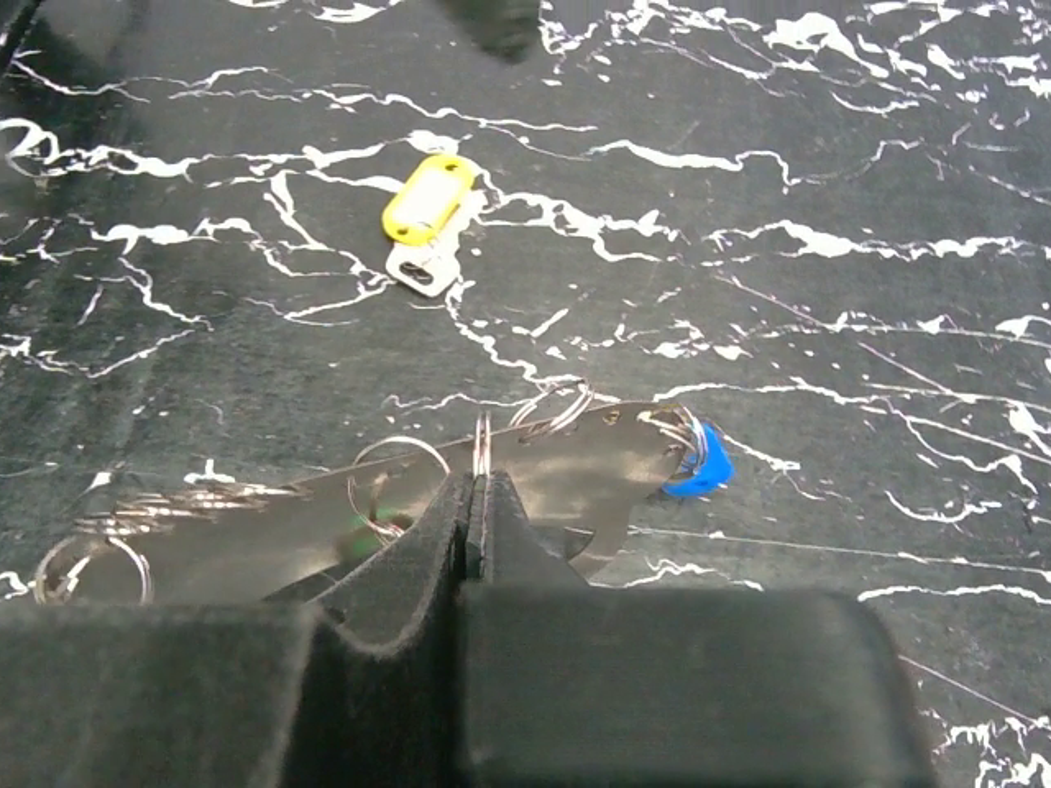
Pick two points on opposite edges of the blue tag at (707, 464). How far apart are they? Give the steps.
Actual span ≈ 2.2 cm
Edges: (687, 496), (722, 442)
Apparent span = √((722 − 687)² + (496 − 442)²) = 64 px
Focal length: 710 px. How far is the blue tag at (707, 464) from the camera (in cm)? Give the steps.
Depth = focal length × actual span ÷ apparent span = 710 × 2.2 ÷ 64 = 24.4 cm
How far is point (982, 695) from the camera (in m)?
0.215
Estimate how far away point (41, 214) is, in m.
0.270
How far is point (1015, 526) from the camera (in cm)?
23.9
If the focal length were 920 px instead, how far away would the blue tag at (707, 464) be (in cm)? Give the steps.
Depth = focal length × actual span ÷ apparent span = 920 × 2.2 ÷ 64 = 31.6 cm
